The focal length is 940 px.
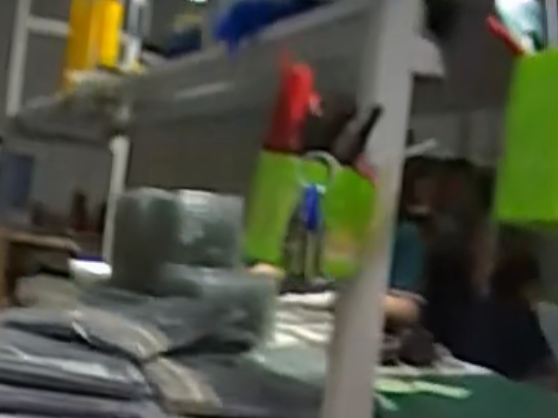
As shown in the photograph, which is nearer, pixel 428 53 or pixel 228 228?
pixel 428 53

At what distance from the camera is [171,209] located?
2.577 m

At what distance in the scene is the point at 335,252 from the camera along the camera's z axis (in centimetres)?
74.9

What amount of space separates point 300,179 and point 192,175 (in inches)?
83.65

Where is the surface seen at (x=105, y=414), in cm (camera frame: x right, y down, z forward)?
(-13.5, 15.9, 73.0)

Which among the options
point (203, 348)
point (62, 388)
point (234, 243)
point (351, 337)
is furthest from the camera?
point (234, 243)

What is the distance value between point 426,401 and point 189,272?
91.8 cm

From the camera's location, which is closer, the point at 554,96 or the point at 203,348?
the point at 554,96

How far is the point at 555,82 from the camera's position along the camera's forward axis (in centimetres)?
45.1

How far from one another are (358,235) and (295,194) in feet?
0.318

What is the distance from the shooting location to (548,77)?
0.456 meters

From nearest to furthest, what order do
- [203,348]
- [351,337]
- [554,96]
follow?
[554,96] → [351,337] → [203,348]

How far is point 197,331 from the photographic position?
88.9cm

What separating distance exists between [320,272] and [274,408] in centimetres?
13.7

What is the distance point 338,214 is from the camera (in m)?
0.749

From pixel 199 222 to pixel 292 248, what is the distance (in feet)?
6.266

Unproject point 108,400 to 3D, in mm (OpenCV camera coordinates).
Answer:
(-134, 150, 738)

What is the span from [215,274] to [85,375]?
5.527ft

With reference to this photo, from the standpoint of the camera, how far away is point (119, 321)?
0.816m

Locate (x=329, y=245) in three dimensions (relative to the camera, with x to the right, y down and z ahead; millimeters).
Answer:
(39, 28, 731)

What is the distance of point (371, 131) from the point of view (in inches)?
28.35

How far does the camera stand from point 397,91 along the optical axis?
0.807 meters

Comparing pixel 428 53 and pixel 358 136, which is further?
pixel 428 53
